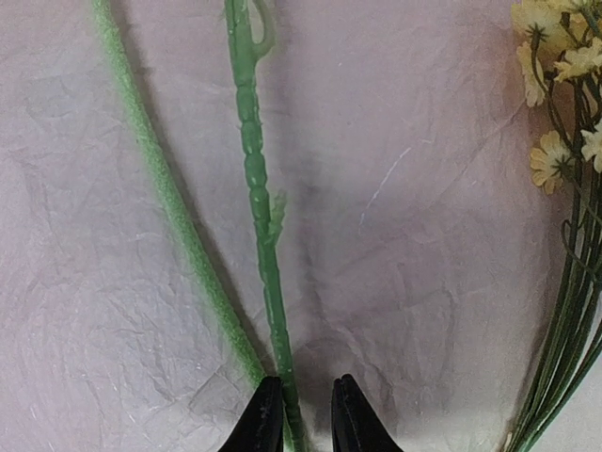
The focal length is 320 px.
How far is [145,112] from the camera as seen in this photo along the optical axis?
0.099 m

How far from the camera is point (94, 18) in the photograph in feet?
0.325

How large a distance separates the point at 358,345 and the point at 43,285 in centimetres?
12.7

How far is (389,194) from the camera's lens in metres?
0.095

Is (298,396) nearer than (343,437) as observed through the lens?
No

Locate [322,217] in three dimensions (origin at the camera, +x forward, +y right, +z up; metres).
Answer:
(0.097, 0.006, 0.002)

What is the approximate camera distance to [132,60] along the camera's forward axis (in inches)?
3.88

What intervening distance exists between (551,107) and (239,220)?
0.114 meters

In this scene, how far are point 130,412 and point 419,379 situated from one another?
112 mm

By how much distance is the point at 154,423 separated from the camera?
0.331 feet

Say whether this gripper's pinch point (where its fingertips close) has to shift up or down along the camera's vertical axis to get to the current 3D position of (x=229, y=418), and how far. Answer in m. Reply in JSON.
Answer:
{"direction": "down", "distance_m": 0.018}

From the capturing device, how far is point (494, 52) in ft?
0.301

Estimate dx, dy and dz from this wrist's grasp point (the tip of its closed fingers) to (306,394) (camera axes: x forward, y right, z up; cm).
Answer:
(0.5, 0.0, -0.5)

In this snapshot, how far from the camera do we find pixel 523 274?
0.306 ft

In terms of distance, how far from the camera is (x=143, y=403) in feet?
0.331

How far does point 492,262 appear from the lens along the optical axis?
0.094 m

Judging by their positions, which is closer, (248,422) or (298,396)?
(248,422)

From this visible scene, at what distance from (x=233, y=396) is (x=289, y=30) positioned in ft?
0.419

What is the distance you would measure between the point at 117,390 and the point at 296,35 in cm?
14.9

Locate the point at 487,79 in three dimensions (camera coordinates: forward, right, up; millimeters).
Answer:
(92, 66, 51)

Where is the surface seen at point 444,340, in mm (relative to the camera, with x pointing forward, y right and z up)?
(95, 48, -39)

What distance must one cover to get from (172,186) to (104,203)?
29mm

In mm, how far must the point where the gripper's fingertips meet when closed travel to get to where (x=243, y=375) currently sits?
22

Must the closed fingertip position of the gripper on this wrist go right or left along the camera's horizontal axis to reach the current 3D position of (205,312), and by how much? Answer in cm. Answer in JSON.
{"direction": "left", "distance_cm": 3.3}

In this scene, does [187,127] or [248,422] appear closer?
[248,422]
